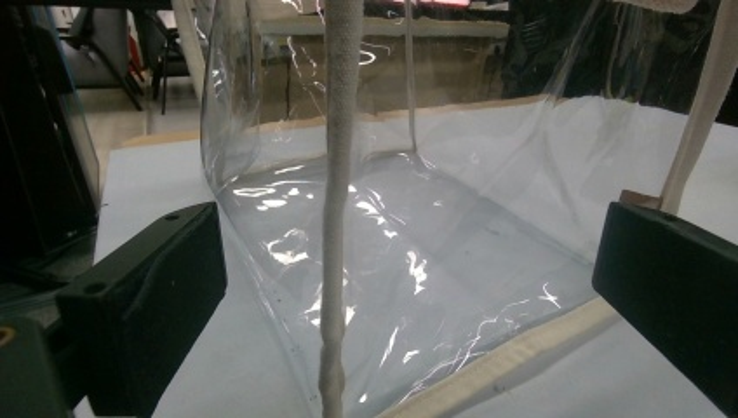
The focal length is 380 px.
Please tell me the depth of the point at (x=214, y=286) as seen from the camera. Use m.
About 0.086 metres from the camera.
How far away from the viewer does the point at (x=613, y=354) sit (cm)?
Around 18.3 centimetres.
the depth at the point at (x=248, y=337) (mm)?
188 millimetres, roughly.
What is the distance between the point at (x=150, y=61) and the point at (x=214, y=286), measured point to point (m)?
Just about 2.880 metres.
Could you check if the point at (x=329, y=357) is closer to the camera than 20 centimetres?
Yes
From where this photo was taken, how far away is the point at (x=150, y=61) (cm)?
It's roughly 242.2 centimetres from the lens.
